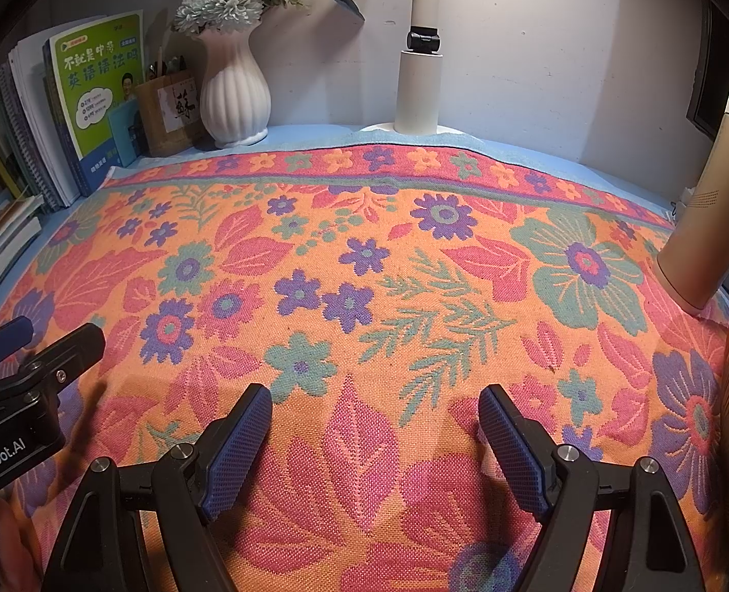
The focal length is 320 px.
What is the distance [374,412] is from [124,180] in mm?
387

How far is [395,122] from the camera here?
0.326m

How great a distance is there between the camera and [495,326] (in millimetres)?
153

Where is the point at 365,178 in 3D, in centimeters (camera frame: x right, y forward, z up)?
(0.1, 24.8, 9.7)

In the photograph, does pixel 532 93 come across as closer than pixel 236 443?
No

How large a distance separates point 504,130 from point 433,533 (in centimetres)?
45.2

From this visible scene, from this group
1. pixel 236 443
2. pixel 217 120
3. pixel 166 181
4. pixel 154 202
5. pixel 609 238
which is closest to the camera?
pixel 236 443

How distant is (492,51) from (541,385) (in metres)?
0.393

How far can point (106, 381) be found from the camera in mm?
124

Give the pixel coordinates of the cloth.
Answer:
[374,279]

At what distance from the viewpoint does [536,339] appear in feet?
0.484

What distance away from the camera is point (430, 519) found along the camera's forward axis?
0.093 metres

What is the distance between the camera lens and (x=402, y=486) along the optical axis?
0.335 feet

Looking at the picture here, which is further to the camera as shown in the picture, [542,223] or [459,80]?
[459,80]

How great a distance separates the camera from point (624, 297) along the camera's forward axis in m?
0.166

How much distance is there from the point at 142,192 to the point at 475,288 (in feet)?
1.080

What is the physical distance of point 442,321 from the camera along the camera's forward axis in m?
0.156

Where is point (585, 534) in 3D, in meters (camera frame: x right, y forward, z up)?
(0.045, 0.038, -0.049)
